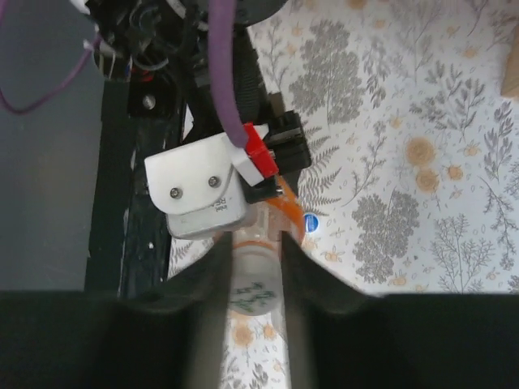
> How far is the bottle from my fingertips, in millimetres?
23 mm from the fingertips.
